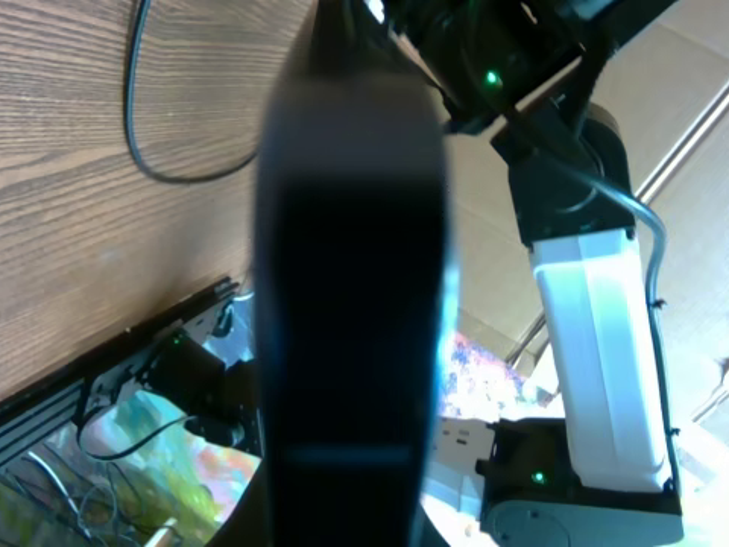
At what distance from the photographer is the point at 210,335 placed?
596 millimetres

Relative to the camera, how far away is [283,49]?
426mm

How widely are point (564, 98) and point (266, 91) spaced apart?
28.1 cm

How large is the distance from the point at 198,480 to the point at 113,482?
8.86 inches

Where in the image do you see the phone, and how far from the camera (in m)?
(351, 274), 0.046 m

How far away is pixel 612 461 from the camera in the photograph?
0.279ft

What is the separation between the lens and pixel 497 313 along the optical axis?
0.970 m

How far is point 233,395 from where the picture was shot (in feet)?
1.444

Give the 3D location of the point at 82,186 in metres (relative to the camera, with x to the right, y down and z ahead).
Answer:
(-0.177, -0.055, 0.300)

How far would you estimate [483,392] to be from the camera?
3.401ft

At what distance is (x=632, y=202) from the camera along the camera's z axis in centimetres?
25.8

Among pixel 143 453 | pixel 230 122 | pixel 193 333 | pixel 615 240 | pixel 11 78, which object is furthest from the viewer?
pixel 143 453

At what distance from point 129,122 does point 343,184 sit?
0.312 m

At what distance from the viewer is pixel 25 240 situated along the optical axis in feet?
0.927

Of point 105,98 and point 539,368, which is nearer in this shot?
point 105,98

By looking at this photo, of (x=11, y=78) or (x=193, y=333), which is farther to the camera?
(x=193, y=333)

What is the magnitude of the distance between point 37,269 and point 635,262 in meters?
0.361

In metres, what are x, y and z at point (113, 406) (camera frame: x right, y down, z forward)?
(-0.237, 0.125, 0.451)
